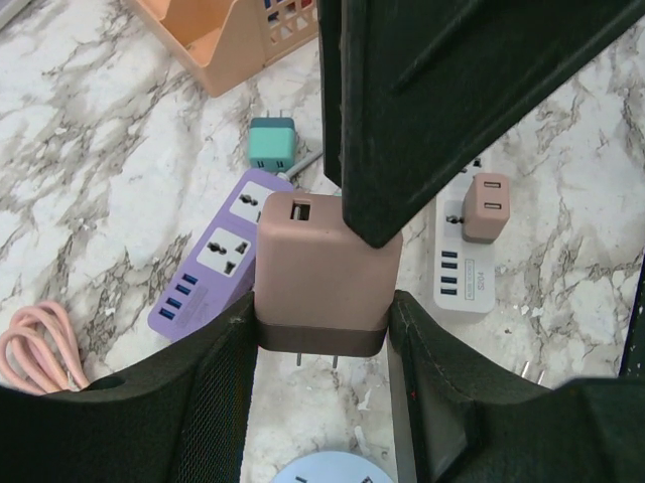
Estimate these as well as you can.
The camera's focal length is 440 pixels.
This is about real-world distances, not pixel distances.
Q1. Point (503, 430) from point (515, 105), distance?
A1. 67 millimeters.

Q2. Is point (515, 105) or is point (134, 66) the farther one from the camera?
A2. Point (134, 66).

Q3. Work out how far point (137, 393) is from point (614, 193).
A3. 454 millimeters.

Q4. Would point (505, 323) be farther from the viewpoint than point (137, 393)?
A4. Yes.

